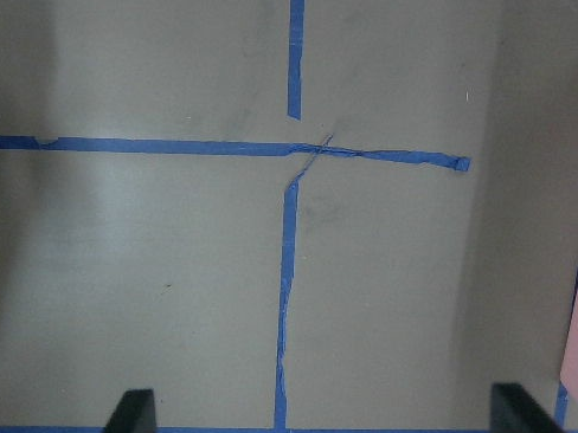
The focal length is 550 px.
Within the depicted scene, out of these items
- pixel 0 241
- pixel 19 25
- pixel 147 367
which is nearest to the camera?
pixel 19 25

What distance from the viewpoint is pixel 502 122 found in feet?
1.357

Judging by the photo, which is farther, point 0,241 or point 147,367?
point 147,367

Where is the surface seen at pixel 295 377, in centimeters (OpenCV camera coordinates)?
(0.5, 13.2, 45.4)

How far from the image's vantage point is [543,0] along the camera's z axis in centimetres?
39.4

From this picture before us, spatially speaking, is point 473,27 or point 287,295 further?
point 287,295

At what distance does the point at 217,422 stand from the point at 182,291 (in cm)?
11.8

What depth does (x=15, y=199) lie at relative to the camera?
40.8 centimetres

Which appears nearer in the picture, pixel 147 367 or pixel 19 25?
pixel 19 25

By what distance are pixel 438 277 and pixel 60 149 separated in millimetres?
306

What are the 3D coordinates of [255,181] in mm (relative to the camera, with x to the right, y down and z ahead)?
(-26, -26, 414)

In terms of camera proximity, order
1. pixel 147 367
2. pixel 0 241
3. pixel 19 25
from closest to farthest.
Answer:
1. pixel 19 25
2. pixel 0 241
3. pixel 147 367

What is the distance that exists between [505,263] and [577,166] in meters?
0.092

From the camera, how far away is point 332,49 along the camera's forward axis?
1.294 feet

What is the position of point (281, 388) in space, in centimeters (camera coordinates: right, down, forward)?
(-0.6, 14.1, 45.5)

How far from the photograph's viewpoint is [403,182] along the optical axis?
1.379ft

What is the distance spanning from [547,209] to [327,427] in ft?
0.823

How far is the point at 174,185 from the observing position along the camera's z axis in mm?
412

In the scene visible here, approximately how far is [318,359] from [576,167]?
0.824ft

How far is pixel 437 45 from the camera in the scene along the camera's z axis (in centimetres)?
39.8

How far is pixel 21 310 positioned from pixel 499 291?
37.8 centimetres

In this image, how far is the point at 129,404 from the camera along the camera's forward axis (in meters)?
0.136

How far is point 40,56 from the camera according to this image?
38.5 centimetres
